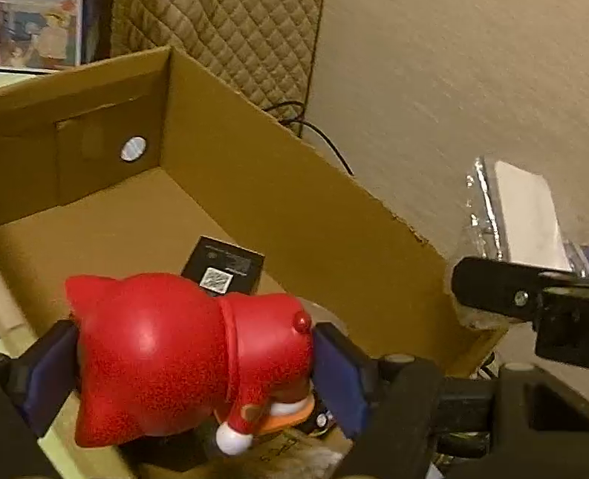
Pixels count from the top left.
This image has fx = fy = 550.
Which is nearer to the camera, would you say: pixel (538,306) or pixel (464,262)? Pixel (538,306) sits closer.
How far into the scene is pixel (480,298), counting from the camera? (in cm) Approximately 19.0 cm.
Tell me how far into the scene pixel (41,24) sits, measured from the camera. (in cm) Close to 53.3 cm.
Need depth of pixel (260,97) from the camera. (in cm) Somewhere near 93.5 cm.
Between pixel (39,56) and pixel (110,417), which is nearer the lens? Should be pixel (110,417).
